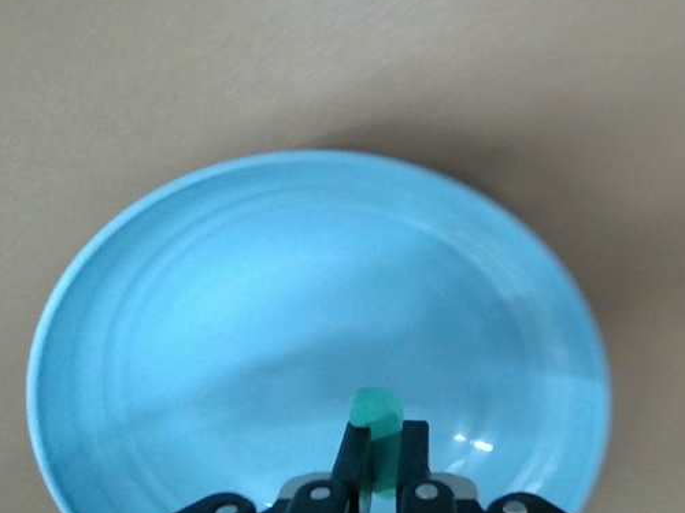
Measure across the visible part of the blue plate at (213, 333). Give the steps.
Physical span ≈ 18.3 cm
Opposite edges: (30, 363), (592, 319)
Span in pixels = √((592 - 30)² + (363 - 319)²) = 564 px
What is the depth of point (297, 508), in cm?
11.2
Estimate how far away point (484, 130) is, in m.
0.183
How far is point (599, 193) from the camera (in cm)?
19.1
